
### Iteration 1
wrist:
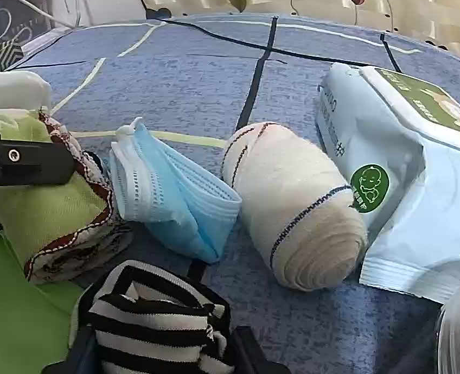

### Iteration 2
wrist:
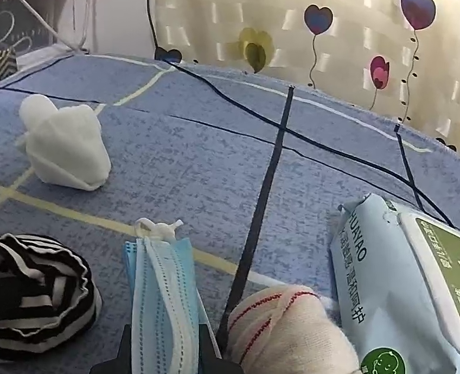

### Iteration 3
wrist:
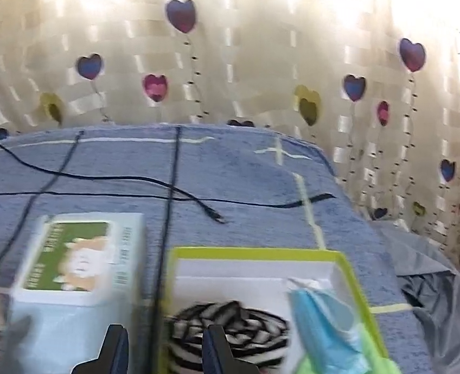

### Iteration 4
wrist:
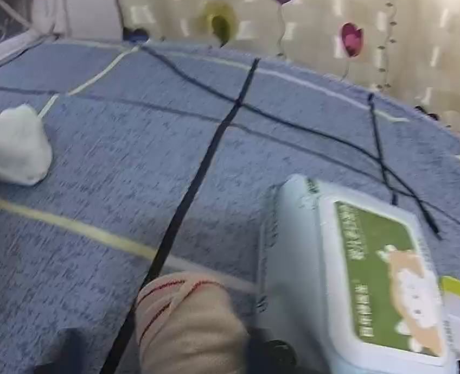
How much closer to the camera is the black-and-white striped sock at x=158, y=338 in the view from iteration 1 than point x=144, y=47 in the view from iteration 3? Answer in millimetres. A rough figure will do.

427 mm

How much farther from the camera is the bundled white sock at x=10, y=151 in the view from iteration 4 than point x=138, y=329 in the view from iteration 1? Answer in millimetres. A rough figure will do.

102 mm

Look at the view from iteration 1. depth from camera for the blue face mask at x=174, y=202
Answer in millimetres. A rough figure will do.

roughly 123 mm

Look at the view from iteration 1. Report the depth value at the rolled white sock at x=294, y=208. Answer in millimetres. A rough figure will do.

roughly 120 mm

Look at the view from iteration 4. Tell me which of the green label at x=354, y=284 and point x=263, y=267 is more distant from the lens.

point x=263, y=267

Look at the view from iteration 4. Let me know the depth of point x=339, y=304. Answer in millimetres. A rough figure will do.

roughly 111 mm

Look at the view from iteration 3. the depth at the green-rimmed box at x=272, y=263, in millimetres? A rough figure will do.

roughly 281 mm

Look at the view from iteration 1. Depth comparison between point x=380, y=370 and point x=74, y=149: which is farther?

point x=74, y=149

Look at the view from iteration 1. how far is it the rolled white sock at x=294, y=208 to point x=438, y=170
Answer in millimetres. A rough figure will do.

roughly 60 mm

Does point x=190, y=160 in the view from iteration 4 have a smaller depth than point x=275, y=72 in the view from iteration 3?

yes

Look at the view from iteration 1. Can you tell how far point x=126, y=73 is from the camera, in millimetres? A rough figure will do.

roughly 313 mm

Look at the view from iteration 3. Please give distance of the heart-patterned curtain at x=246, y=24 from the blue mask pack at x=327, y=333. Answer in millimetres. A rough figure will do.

roughly 458 mm

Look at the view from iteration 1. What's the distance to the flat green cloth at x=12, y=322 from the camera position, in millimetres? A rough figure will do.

roughly 111 mm

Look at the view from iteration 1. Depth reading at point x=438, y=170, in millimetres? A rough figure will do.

roughly 109 mm

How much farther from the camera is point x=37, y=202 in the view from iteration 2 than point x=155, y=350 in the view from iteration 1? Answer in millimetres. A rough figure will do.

106 mm

